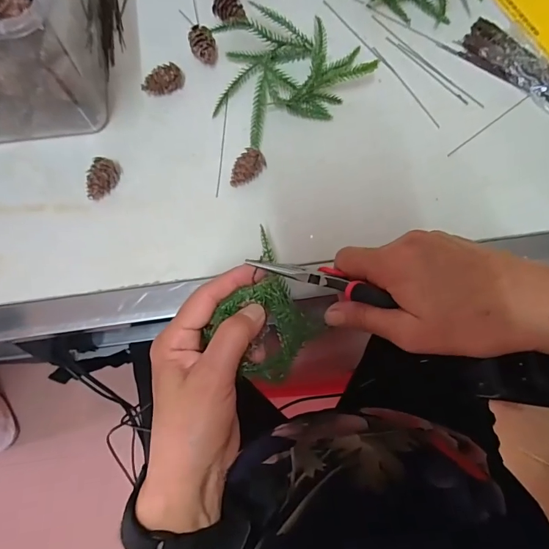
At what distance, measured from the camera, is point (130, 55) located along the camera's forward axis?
38.0 centimetres

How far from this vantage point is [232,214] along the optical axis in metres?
0.353

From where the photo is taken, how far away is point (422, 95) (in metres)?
0.373

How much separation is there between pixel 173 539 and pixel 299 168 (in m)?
0.288

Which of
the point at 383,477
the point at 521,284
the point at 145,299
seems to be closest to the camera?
the point at 521,284

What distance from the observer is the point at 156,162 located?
362 mm

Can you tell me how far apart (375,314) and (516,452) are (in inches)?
26.38

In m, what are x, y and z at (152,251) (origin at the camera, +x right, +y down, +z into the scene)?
(-0.104, -0.020, 0.348)

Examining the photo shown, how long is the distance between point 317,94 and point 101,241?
234 millimetres

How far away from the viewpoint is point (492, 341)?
0.209 metres

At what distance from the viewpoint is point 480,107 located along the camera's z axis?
0.370 meters

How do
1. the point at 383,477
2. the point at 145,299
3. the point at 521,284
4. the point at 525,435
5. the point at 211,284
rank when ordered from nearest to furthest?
the point at 521,284 < the point at 211,284 < the point at 383,477 < the point at 145,299 < the point at 525,435

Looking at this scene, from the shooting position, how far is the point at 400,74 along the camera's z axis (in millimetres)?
376

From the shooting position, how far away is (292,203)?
0.354 metres

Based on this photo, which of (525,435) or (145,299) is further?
(525,435)

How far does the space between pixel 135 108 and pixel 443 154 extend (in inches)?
11.10

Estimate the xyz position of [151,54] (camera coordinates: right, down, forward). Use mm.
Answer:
(-116, -208, 380)

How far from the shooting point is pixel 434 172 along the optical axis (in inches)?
14.16

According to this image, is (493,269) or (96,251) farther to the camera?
(96,251)

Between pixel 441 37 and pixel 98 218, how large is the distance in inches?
14.26

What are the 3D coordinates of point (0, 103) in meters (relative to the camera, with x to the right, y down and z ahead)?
(-0.209, -0.131, 0.308)

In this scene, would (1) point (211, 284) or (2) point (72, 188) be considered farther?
(2) point (72, 188)

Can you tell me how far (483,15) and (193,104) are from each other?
0.289 metres
